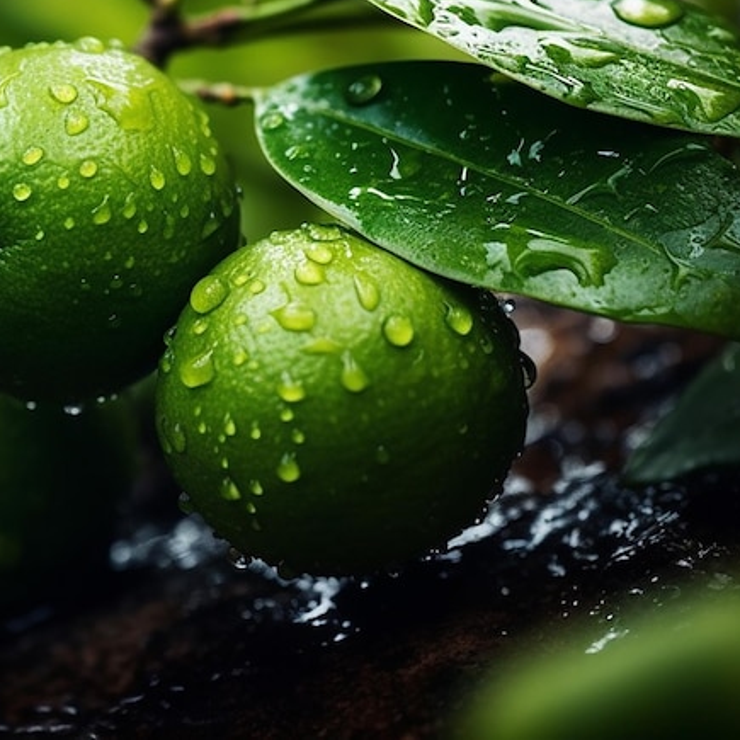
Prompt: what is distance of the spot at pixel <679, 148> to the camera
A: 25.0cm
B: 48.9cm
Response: A

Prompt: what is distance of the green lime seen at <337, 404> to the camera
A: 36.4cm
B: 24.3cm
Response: B

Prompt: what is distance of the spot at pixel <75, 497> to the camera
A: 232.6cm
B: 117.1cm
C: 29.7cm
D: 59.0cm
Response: C

